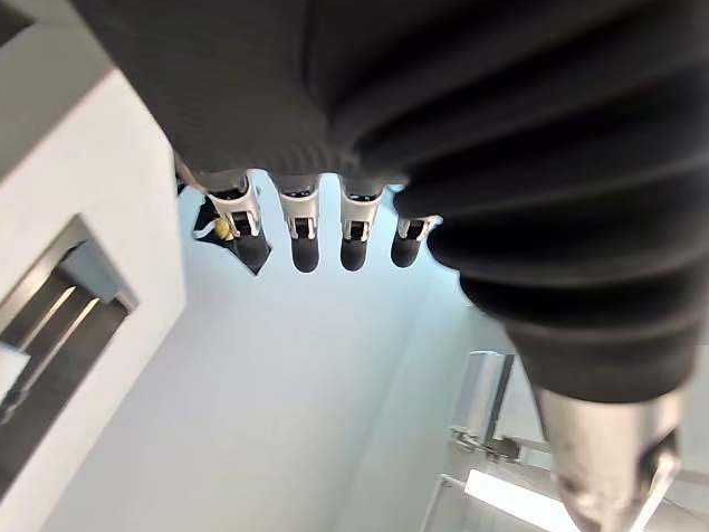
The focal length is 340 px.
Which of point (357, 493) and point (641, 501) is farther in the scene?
point (357, 493)

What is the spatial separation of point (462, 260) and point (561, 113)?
31 millimetres

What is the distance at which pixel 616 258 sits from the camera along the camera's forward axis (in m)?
0.053

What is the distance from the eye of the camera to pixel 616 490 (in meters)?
0.095

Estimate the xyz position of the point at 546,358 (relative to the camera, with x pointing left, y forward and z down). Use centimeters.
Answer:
(-4.2, 7.2, 2.0)

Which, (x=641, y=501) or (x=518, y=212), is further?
(x=641, y=501)

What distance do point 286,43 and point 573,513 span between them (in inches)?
6.04

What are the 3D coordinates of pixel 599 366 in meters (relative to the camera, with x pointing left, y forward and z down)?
(-0.049, 0.066, 0.020)

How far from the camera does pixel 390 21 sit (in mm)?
50

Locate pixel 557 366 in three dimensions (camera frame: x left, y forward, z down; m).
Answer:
(-0.044, 0.072, 0.022)

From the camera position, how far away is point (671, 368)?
62 millimetres

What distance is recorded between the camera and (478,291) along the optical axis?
0.077 meters

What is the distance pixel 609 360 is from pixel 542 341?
0.012 m

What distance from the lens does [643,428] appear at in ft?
0.261

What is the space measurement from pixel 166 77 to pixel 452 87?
0.052 meters

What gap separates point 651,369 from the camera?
63mm

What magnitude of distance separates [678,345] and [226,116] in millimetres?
99

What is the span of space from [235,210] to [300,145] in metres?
0.073

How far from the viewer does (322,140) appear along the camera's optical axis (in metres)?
0.075

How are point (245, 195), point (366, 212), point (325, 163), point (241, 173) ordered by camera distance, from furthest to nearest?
point (366, 212)
point (245, 195)
point (241, 173)
point (325, 163)

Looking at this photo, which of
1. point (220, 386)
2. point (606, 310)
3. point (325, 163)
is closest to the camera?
point (606, 310)

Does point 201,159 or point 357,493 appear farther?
point 357,493

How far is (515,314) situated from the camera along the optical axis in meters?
0.068
